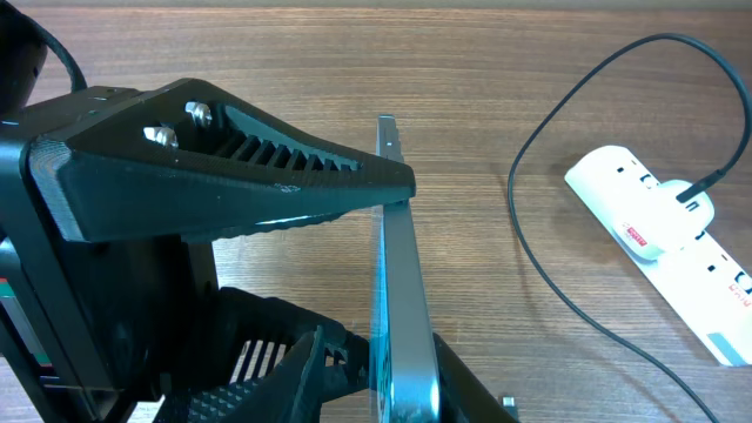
> How far is the white adapter at (x=656, y=227) from the end of the gripper fingers? Reply in plain English.
That's about 30.6cm.
